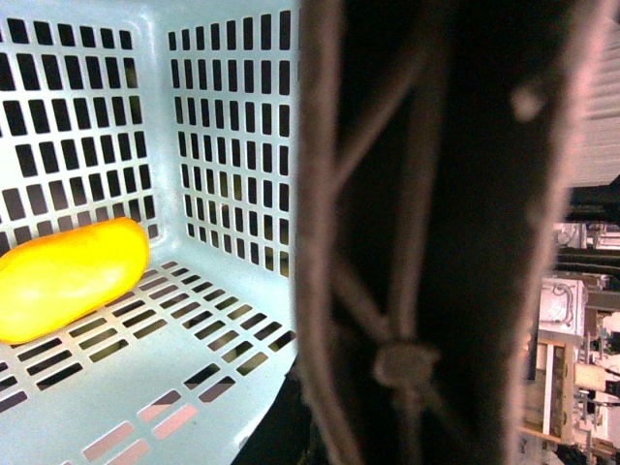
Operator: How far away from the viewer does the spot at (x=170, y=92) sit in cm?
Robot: about 29.5 centimeters
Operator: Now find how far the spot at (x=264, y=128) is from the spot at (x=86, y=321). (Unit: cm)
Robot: about 18.0 centimeters
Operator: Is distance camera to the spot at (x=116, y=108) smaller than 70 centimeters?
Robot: yes
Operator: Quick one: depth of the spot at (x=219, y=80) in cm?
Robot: about 26.6 centimeters
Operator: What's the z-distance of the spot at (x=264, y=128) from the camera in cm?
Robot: about 26.2 centimeters
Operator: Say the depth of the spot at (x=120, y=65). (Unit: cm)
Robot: about 27.0 centimeters
